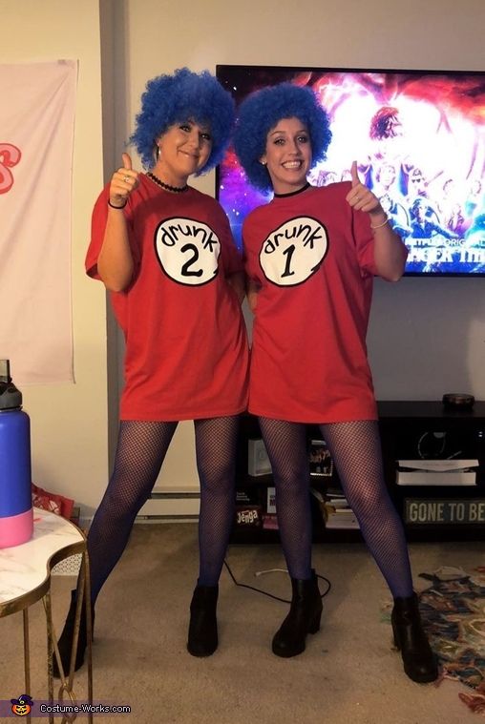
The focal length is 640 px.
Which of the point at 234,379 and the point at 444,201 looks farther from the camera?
the point at 444,201

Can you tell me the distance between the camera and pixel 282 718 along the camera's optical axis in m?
1.39

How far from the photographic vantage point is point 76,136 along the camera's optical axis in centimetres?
230

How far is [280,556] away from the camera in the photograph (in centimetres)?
227

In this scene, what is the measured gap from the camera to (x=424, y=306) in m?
2.65

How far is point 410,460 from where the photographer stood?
7.45 feet

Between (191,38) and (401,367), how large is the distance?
1.56 meters

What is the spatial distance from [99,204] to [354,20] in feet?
5.24

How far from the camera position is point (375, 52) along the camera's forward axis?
99.6 inches

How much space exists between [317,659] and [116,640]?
527 mm

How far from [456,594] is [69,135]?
6.63 feet

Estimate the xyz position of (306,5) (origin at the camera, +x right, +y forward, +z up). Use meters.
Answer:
(0.25, 2.50, 1.40)

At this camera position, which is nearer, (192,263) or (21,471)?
(21,471)

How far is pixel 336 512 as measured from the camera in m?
2.28

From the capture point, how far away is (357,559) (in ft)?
7.35

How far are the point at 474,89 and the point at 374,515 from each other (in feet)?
5.55

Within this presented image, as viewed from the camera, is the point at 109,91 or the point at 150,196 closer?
the point at 150,196

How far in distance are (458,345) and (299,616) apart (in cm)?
147

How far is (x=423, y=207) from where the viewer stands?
7.87ft

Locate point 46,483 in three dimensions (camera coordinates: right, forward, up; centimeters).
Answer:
(-75, 243, -46)

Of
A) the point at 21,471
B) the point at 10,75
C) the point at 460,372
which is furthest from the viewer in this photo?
the point at 460,372

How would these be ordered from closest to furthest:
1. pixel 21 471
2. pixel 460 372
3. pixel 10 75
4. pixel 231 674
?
pixel 21 471
pixel 231 674
pixel 10 75
pixel 460 372

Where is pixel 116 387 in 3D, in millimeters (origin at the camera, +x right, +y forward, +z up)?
(-518, 2631, -106)
